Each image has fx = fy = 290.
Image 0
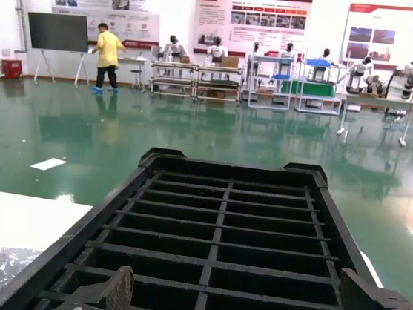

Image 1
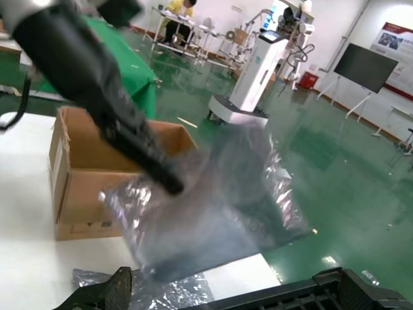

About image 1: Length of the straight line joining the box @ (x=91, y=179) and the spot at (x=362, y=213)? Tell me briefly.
Just about 3.09 meters.
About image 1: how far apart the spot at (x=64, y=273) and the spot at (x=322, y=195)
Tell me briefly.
Straight line: 2.82 meters.
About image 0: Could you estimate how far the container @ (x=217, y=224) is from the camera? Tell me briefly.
0.41 meters, roughly.
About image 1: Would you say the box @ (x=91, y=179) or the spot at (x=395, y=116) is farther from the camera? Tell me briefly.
The spot at (x=395, y=116) is more distant.
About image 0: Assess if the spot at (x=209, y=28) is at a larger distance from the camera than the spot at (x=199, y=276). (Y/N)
Y
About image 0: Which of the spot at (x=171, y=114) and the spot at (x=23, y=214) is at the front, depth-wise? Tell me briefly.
The nearer one is the spot at (x=23, y=214).
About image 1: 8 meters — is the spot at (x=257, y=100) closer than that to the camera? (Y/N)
Y
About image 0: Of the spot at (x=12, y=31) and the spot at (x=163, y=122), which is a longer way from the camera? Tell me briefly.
The spot at (x=12, y=31) is further.
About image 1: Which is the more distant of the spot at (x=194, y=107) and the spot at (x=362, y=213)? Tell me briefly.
The spot at (x=194, y=107), it's more distant.
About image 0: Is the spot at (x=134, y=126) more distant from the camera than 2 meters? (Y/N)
Y
